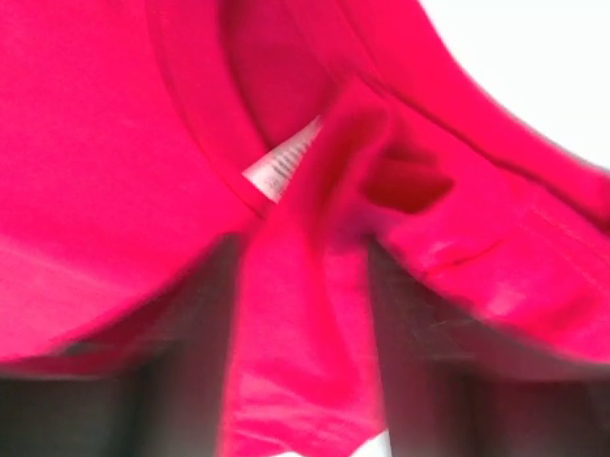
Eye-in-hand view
[INFO] pixel of the white neck label: column 282, row 164
[INFO] camera-to-point column 151, row 89 distance: 0.17 m
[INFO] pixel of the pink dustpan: no pink dustpan in view
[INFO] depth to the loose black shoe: not visible
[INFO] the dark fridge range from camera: not in frame
[INFO] depth reading for point column 170, row 89: 0.17 m
